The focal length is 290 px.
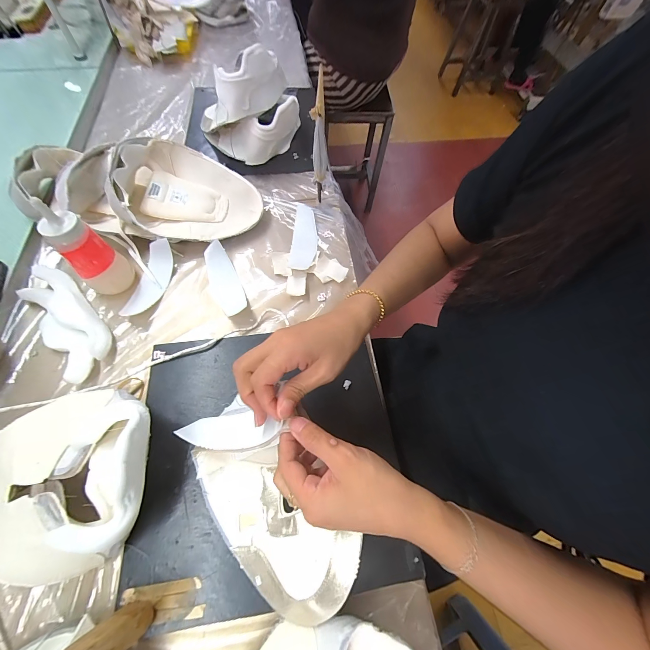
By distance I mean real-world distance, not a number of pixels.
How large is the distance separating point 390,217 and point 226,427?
171.3 cm

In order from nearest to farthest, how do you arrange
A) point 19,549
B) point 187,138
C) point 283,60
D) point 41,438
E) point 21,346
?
point 19,549 → point 41,438 → point 21,346 → point 187,138 → point 283,60

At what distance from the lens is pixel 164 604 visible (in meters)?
0.280

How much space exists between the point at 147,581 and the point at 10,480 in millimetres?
174

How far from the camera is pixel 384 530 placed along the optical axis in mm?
206

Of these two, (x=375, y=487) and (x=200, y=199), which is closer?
(x=375, y=487)

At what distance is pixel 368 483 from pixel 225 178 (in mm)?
546

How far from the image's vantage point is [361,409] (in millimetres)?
366

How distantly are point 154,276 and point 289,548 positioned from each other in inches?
16.86

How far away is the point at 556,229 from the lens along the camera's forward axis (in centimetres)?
17.4

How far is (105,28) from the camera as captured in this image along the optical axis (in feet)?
2.663

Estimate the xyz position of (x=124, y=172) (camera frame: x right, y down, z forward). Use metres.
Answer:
(-0.317, -0.241, 0.451)

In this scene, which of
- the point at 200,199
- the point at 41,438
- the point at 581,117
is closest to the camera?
the point at 581,117

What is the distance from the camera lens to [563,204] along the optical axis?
17.5cm

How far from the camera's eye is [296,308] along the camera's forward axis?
0.461 m

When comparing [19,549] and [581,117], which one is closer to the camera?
[581,117]

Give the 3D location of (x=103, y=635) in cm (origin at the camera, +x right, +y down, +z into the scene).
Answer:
(-17.2, 24.1, 22.1)

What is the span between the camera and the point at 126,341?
0.424 m

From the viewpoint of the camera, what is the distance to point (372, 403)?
37.4 cm

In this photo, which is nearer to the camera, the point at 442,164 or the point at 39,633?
the point at 39,633

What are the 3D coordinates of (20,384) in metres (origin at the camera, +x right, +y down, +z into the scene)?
(-0.416, 0.081, 0.391)

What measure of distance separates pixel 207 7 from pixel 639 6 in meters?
2.170

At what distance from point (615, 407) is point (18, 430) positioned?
55.4 cm
